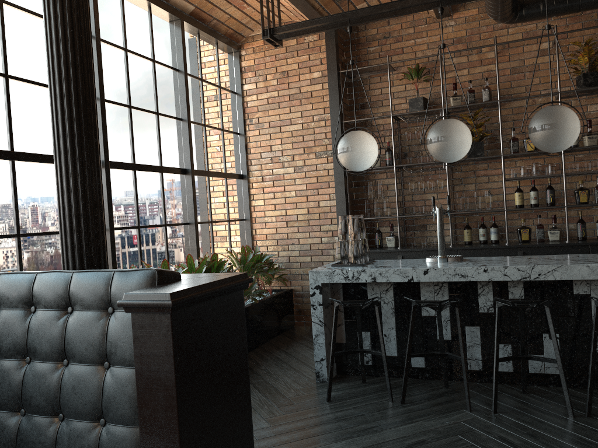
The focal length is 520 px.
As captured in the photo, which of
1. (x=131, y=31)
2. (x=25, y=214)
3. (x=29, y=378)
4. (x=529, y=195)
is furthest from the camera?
(x=529, y=195)

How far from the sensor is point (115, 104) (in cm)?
443

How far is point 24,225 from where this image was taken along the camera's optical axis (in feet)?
11.6

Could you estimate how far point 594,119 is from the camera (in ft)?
17.6

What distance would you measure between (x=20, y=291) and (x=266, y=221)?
15.1 ft

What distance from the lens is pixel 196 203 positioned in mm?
5361

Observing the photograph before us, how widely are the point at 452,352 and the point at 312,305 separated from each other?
3.68 feet

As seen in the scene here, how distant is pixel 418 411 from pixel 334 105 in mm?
3695

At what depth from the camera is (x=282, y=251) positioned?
6.36 metres

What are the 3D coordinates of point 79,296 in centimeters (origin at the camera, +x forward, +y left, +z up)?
(173, 73, -24)

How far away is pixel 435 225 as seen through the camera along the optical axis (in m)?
6.02

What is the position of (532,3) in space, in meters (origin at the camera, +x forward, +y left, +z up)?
(4.92, -2.22, 2.10)

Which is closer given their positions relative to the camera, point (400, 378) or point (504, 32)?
point (400, 378)

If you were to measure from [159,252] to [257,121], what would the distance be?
7.55 ft

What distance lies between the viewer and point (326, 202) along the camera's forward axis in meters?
6.10

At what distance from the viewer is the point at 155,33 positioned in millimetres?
5016

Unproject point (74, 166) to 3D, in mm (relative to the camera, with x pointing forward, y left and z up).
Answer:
(2314, 1003, 257)

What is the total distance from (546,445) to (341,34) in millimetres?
4978

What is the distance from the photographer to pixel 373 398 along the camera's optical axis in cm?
372

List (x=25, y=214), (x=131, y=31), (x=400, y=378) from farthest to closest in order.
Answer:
(x=131, y=31) → (x=400, y=378) → (x=25, y=214)

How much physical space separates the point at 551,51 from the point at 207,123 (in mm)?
3786

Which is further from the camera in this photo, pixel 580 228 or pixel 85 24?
pixel 580 228

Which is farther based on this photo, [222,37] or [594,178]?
[222,37]
